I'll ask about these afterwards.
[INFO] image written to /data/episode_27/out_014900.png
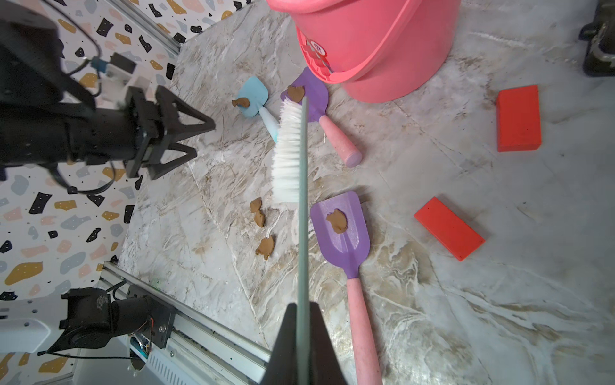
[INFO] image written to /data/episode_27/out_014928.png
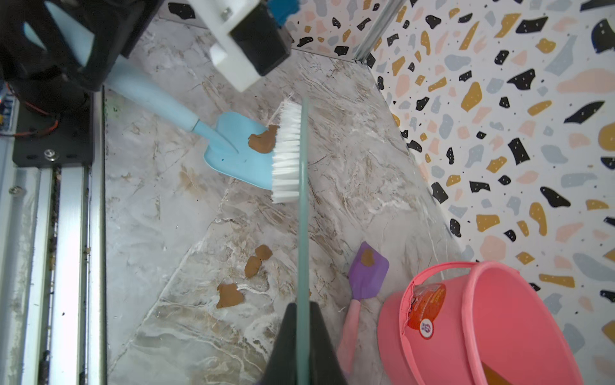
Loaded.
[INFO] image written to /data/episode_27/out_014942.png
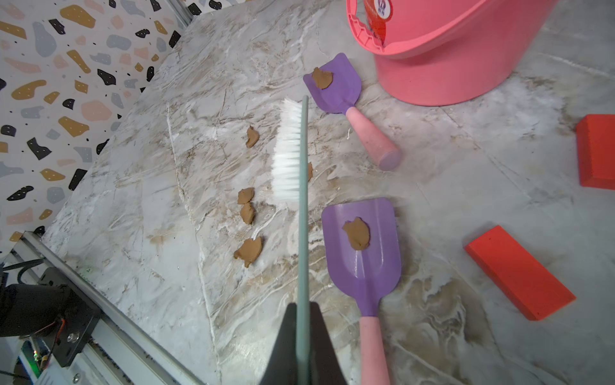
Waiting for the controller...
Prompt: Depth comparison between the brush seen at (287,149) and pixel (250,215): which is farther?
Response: pixel (250,215)

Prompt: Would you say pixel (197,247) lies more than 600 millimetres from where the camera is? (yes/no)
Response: no

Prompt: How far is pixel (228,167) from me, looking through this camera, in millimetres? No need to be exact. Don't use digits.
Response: three hundred forty-six millimetres

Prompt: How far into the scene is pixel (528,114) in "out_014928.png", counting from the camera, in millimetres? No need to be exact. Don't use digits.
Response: four hundred sixty millimetres

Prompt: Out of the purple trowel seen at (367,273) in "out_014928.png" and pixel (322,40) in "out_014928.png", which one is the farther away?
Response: pixel (322,40) in "out_014928.png"

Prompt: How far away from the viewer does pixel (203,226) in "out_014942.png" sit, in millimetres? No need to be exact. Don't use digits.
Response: three hundred fifteen millimetres

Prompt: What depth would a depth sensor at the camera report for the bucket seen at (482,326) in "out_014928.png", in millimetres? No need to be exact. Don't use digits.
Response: three hundred fifty-nine millimetres

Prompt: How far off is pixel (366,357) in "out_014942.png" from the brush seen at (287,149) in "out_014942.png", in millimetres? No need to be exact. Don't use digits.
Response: one hundred sixty-four millimetres

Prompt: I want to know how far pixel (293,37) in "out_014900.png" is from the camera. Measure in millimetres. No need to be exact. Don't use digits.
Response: four hundred fifty-two millimetres

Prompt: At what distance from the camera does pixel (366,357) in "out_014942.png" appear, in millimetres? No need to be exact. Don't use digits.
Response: one hundred seventy-two millimetres

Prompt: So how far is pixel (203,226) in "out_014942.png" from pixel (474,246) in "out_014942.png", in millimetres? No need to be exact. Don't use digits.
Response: three hundred eighteen millimetres

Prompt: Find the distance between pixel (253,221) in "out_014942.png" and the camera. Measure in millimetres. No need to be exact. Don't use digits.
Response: two hundred eighty-seven millimetres

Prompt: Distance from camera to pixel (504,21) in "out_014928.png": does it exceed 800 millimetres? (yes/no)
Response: no

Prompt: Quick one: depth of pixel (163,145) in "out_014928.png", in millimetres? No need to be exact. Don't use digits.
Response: three hundred fifty-one millimetres

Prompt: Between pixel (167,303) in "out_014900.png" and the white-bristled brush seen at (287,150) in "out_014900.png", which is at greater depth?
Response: pixel (167,303) in "out_014900.png"

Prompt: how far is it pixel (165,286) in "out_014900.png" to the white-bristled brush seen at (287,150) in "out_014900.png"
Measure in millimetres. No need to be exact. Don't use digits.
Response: five hundred five millimetres

